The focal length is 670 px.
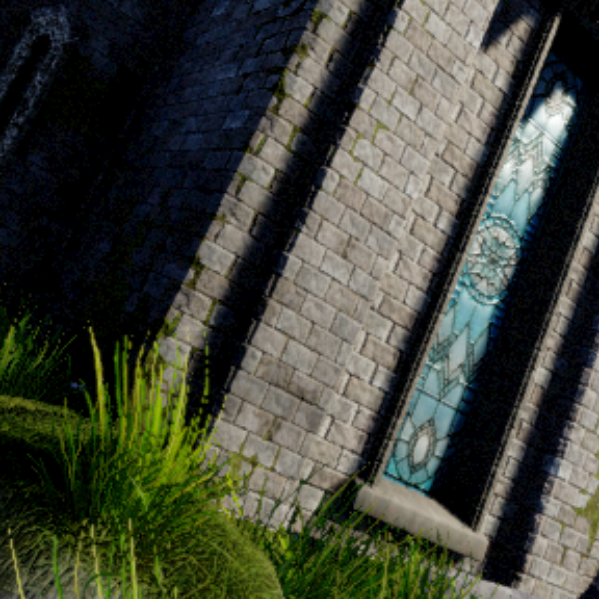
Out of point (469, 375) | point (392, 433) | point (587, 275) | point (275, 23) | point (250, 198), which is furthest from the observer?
point (587, 275)

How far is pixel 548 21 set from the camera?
21.6ft

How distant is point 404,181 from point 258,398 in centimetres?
213

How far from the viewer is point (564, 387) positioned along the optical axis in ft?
24.8

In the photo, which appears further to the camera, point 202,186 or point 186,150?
point 186,150

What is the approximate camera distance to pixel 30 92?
258 inches

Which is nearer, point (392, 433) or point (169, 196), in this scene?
point (169, 196)

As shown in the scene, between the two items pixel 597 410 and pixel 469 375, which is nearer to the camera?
pixel 469 375

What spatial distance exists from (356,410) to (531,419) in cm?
224

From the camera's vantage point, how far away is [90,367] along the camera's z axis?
5398 mm

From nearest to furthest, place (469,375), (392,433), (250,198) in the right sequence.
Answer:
(250,198), (392,433), (469,375)

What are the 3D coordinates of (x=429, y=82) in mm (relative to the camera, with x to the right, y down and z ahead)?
(1089, -1867, 5646)

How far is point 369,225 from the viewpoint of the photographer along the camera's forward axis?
5521 mm

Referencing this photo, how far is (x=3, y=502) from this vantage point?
3.14 meters

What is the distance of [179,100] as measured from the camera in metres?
6.43

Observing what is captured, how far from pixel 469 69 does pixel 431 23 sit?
23.4 inches

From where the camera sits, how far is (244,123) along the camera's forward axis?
16.9ft

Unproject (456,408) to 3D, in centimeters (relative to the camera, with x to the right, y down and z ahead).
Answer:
(144, 96, 703)

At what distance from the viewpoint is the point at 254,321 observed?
5.07 meters

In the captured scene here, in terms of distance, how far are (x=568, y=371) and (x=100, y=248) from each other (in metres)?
4.91

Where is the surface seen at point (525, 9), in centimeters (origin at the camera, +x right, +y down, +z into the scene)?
(217, -285, 649)

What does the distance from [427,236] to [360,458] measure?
6.56 feet

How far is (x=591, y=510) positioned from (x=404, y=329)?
3.07m
